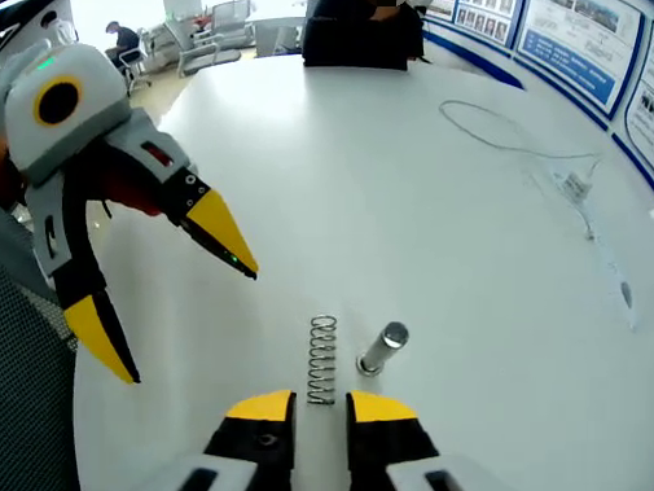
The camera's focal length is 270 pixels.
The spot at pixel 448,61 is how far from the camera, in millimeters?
2610 millimeters

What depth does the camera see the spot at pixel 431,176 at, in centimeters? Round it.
26 centimeters

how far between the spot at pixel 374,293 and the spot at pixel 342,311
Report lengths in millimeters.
26 millimeters

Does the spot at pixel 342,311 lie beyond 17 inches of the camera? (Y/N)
N

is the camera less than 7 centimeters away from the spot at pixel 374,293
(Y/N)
N

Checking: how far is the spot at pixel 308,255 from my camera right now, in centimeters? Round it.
20 centimeters

